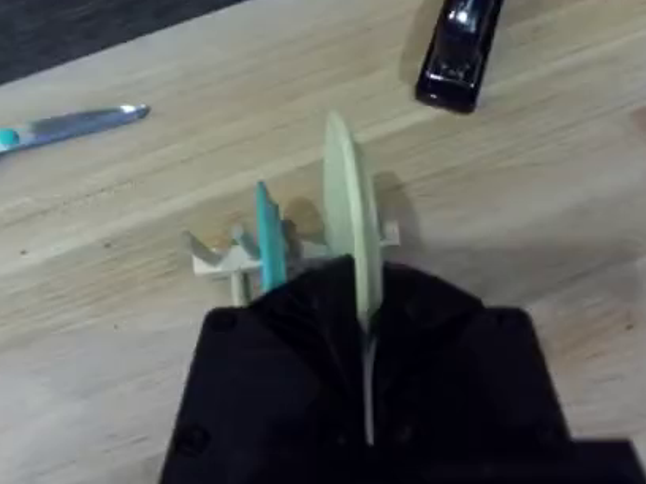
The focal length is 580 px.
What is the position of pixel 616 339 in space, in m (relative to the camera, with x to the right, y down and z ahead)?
(0.177, 0.059, 0.339)

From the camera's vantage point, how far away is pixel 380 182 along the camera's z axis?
375 millimetres

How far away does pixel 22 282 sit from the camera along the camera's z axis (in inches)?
14.83

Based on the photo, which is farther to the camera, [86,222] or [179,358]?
[86,222]

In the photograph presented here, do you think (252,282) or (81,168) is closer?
(252,282)

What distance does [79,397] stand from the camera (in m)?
0.356

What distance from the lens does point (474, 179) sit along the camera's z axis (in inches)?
14.56

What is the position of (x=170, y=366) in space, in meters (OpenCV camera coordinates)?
(-0.091, 0.075, 0.356)

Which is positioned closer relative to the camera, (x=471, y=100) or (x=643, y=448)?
(x=643, y=448)

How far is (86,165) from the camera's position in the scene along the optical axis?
0.393 m

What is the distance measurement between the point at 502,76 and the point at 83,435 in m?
0.348

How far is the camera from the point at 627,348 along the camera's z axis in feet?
1.105

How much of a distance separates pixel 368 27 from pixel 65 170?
226 mm

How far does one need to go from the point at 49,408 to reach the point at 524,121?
1.137 ft

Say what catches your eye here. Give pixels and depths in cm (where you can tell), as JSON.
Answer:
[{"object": "pale yellow-cream plate", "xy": [347, 209]}, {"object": "black stapler", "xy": [464, 37], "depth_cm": 33.4}]

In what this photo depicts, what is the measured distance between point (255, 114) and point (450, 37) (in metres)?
0.138

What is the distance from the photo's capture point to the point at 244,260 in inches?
13.94

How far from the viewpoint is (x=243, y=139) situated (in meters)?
0.389
